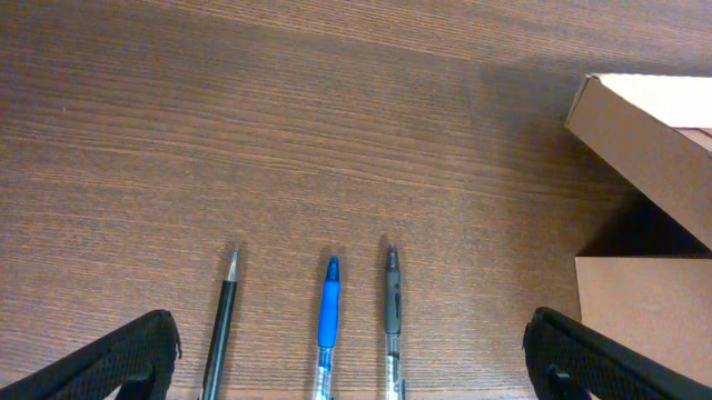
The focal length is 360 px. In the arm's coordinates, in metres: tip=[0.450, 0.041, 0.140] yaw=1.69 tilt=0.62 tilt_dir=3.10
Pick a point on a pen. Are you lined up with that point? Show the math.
Pen: at (332, 287)
Spot straight below the gripper: (330, 286)
Offset right in the picture ~ 0.001 m
Offset up in the picture ~ -0.001 m
Picture right, in the arm's axes = (cos(yaw), sin(yaw)) = (cos(1.69), sin(1.69)) = (-0.119, 0.993)
Picture up, in the arm's axes = (-sin(yaw), cos(yaw)) = (-0.993, -0.119)
Move = offset right * picture right + offset up * picture up = 0.001 * (-0.119, 0.993) + (-0.001) * (-0.993, -0.119) = (0.001, 0.001) m
New position = tip + move = (0.450, 0.041) + (0.001, 0.001) = (0.451, 0.042) m
Distance to move = sqrt(0.001**2 + 0.001**2) = 0.001 m
Lined up (within 0.02 m)? 0.001 < 0.02, so yes
